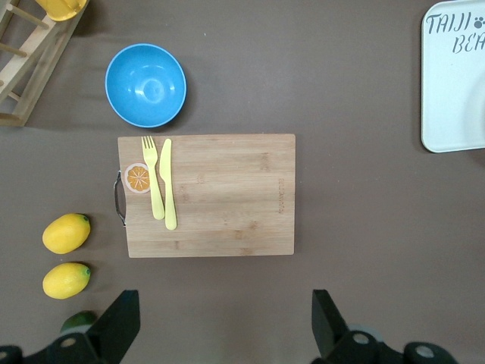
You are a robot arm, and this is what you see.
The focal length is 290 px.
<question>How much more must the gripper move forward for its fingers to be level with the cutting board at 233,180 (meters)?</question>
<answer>0.395 meters</answer>
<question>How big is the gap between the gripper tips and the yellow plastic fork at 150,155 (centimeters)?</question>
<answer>42.4 centimeters</answer>
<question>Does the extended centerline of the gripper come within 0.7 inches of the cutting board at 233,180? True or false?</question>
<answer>False</answer>
